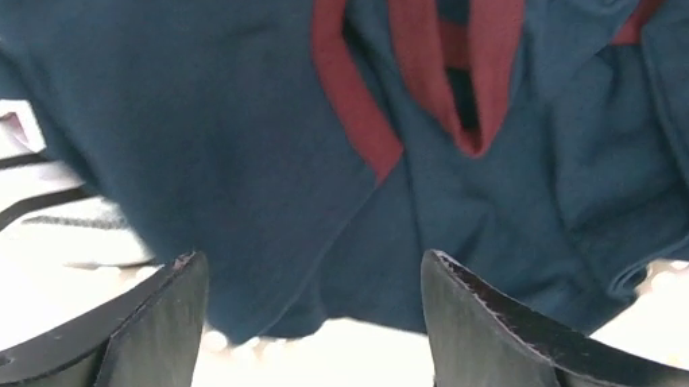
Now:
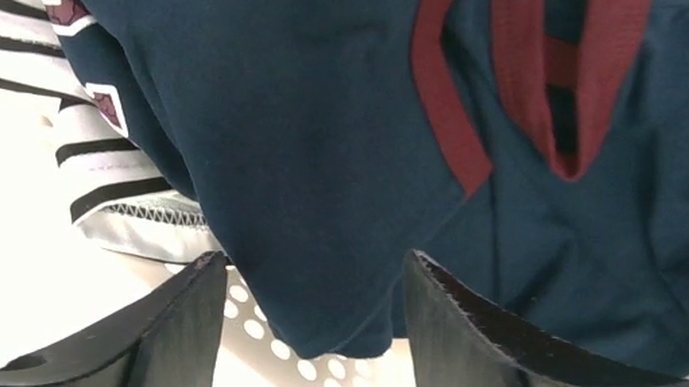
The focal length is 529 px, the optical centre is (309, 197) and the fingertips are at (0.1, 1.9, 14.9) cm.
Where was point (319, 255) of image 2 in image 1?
[238, 246]
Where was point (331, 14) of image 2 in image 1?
[225, 19]
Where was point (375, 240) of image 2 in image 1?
[292, 228]
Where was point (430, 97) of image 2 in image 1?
[335, 90]
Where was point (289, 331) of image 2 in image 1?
[218, 318]
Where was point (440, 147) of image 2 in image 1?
[348, 136]
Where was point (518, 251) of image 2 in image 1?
[439, 227]
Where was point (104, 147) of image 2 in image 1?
[21, 162]
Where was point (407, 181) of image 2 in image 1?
[319, 170]
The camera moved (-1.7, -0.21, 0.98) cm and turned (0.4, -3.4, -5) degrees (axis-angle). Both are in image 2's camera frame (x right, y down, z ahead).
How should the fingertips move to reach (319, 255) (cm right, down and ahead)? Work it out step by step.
In image 1: (238, 246)
Lens distortion: small
With the camera's turn undone = (238, 246) rotated by (-0.4, 3.4, 5) degrees = (266, 244)
Shift in x = 266 - 319 = -53 px
Pixels from centre = 266 - 309 = -43 px
Depth = (focal length * move right - pixels from centre * move ahead) / shift = (529 * (-1.7) - (-43) * 0.98) / (-53) = (-899.3 - (-42.14)) / (-53) = -857.16 / (-53) = 16.2 cm
Right of the camera = (x - centre x) * depth / focal length = (319 - 309) * 16.2 / 529 = 0.3 cm
Down from the camera = (y - centre y) * depth / focal length = (255 - 197) * 16.2 / 529 = 1.8 cm
Offset = (right, down, depth) - fingertips = (0.3, 1.8, 16.2) - (0.1, 1.9, 14.9) = (0.2, -0.1, 1.3) cm
Would the fingertips close on that exact spot? maybe
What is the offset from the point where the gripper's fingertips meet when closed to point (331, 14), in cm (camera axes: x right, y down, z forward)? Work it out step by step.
In image 1: (225, 19)
Lens distortion: small
With the camera's turn undone = (225, 19) rotated by (-0.4, 3.4, 5) degrees = (273, 19)
Shift in x = 273 - 331 = -58 px
Pixels from centre = 273 - 309 = -36 px
Depth = (focal length * move right - pixels from centre * move ahead) / shift = (529 * (-1.7) - (-36) * 0.98) / (-58) = (-899.3 - (-35.28)) / (-58) = -864.02 / (-58) = 14.9 cm
Right of the camera = (x - centre x) * depth / focal length = (331 - 309) * 14.9 / 529 = 0.6 cm
Down from the camera = (y - centre y) * depth / focal length = (14 - 197) * 14.9 / 529 = -5.2 cm
Offset = (right, down, depth) - fingertips = (0.6, -5.2, 14.9) - (0.1, 1.9, 14.9) = (0.5, -7.1, 0.0) cm
Would the fingertips close on that exact spot? no
